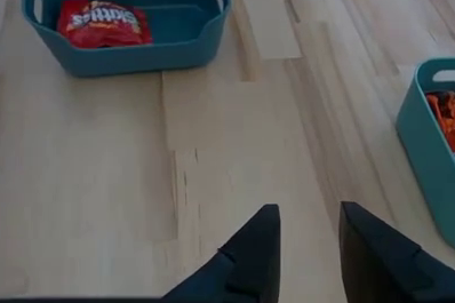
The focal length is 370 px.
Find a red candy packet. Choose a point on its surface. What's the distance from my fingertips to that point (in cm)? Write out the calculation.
Where the fingertips would meet: at (302, 218), depth: about 10.9 cm
Red candy packet: at (100, 24), depth: about 31.7 cm
Ahead = object depth - fingertip depth = 31.7 - 10.9 = 20.8 cm
Right of the fingertips: about -15.3 cm
Down from the fingertips: about -13.0 cm
Distance = sqrt(ahead^2 + right^2 + down^2) = sqrt(20.8^2 + (-15.3)^2 + (-13.0)^2) = 28.9 cm
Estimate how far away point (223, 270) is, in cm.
6.6
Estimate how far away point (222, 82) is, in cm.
33.3
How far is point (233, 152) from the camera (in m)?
0.30
